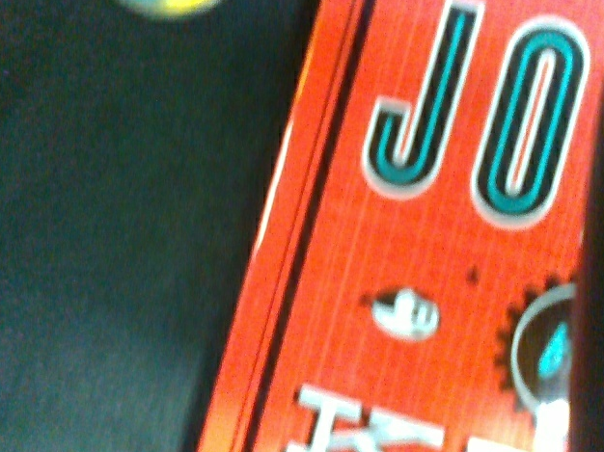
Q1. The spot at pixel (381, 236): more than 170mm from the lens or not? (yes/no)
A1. no

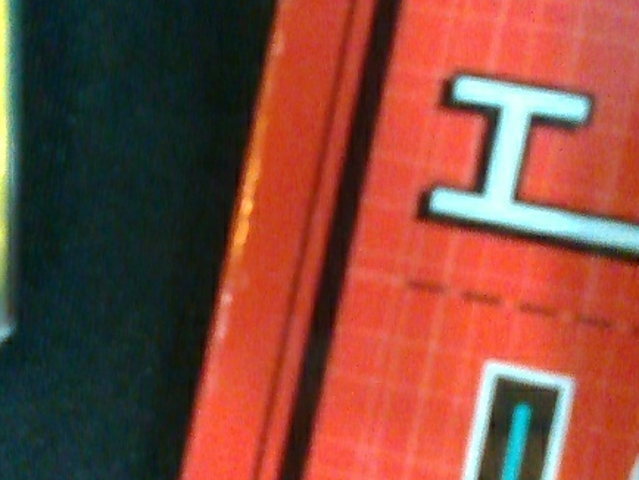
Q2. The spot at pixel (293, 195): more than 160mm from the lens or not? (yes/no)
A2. no

